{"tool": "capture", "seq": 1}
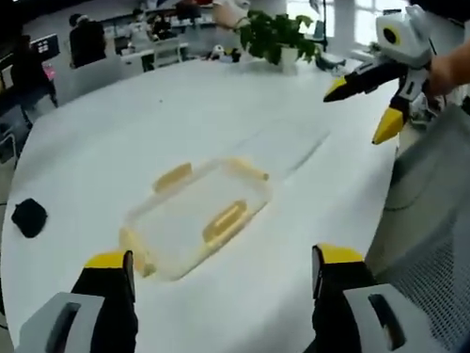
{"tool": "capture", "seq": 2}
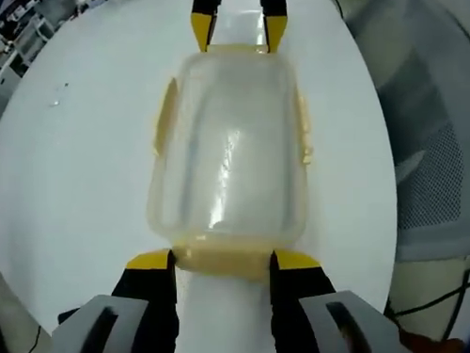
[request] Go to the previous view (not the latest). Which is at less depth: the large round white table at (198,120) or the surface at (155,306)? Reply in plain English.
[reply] The surface at (155,306).
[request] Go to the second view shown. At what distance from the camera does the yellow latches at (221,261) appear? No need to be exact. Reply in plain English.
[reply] 11 cm.
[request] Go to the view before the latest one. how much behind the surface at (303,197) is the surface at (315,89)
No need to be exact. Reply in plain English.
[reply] About 35 cm further away.
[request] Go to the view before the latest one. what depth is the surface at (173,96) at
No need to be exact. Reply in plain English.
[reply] Maybe 57 cm.
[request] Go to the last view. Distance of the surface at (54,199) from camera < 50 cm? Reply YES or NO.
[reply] YES.
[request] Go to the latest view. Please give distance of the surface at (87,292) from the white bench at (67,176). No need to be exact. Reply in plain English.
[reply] Just about 17 cm.
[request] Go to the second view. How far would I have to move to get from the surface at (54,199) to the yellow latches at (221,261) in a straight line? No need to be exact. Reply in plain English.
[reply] Just about 29 cm.
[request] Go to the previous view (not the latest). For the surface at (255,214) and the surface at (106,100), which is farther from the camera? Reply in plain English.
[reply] the surface at (106,100)
